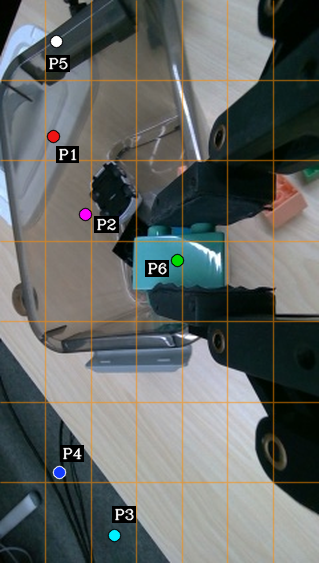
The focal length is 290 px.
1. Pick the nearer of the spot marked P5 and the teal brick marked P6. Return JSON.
{"estimate": "teal brick marked P6"}
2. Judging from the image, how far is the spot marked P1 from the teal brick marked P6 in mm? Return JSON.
{"estimate_mm": 351}
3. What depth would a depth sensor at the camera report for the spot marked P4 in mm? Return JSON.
{"estimate_mm": 1290}
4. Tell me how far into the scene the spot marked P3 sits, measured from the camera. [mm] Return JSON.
{"estimate_mm": 1171}
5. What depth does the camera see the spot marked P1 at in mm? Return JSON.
{"estimate_mm": 372}
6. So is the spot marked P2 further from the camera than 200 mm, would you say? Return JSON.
{"estimate": true}
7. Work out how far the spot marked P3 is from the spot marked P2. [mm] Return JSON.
{"estimate_mm": 1388}
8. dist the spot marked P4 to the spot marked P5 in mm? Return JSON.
{"estimate_mm": 1542}
